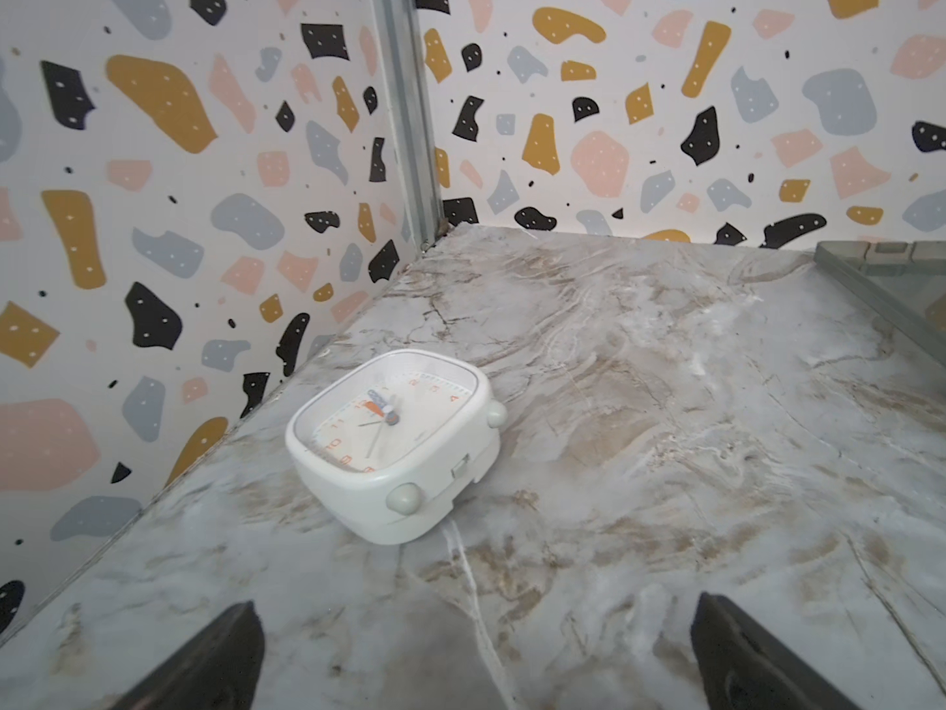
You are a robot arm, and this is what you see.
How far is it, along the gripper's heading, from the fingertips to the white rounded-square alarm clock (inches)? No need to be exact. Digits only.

5

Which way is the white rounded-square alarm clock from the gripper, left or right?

left

